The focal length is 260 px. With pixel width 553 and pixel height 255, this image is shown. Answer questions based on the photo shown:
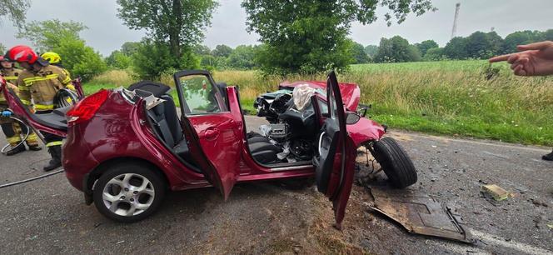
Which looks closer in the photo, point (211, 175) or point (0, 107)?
point (211, 175)

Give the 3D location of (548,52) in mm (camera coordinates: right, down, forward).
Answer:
(2211, -606, 2104)

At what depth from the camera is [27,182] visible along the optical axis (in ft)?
11.2

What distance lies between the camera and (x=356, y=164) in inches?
141

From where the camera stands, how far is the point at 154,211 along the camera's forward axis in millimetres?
2545

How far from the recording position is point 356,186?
307 centimetres

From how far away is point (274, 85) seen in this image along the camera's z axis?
34.4ft

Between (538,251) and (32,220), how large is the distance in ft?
14.8

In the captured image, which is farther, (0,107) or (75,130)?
(0,107)

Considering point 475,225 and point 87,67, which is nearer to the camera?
point 475,225

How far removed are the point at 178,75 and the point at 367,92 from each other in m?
6.82

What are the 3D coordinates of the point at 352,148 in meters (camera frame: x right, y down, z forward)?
(0.55, 0.15, 1.86)

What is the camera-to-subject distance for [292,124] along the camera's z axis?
3.38 metres

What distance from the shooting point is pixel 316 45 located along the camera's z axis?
1109 cm

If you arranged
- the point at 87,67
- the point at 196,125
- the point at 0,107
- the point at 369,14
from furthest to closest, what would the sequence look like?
1. the point at 87,67
2. the point at 369,14
3. the point at 0,107
4. the point at 196,125

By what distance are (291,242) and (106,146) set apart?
1.79 meters

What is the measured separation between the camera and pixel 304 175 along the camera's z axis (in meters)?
2.86

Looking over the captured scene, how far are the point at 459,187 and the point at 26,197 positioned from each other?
201 inches

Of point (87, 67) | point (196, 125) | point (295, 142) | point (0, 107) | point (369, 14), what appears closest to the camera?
point (196, 125)

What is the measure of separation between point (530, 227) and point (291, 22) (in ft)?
35.2

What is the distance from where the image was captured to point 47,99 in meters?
4.32

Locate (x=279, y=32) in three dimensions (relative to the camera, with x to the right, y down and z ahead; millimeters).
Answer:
(131, -4296, 11656)

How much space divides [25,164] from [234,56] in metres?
67.9
